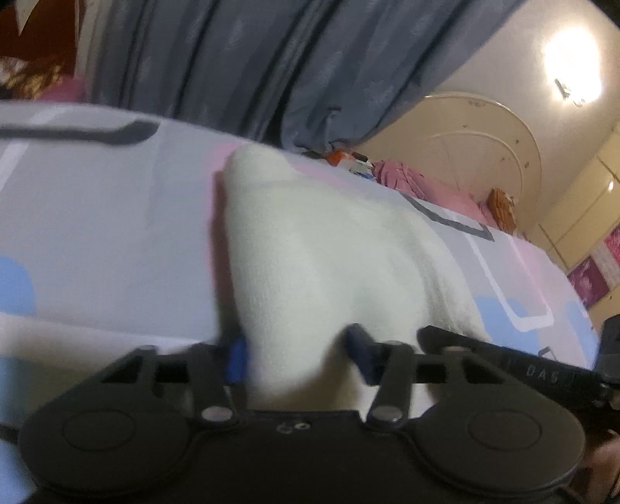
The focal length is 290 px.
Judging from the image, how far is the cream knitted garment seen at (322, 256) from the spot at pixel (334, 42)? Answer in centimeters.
100.5

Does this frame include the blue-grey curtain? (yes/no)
yes

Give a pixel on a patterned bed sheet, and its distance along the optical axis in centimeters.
(97, 233), 14.8 centimetres

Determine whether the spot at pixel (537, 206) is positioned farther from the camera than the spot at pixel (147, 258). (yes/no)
yes

